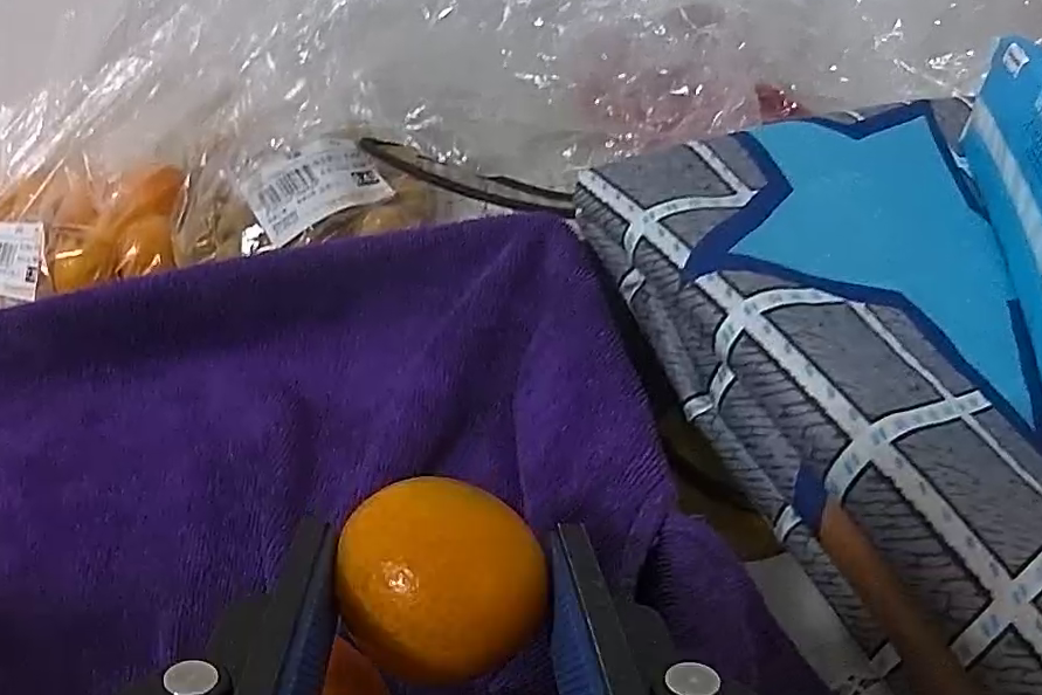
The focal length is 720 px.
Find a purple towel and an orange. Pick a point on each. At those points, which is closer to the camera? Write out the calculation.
Purple towel: at (107, 463), depth ≈ 21.6 cm
Orange: at (443, 585), depth ≈ 9.9 cm
Comparison: 9.9 < 21.6
Answer: orange
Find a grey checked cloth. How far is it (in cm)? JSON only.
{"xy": [808, 390], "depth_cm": 13.3}
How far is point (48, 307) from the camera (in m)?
0.24
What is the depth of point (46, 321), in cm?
24.2
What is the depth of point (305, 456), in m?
0.20
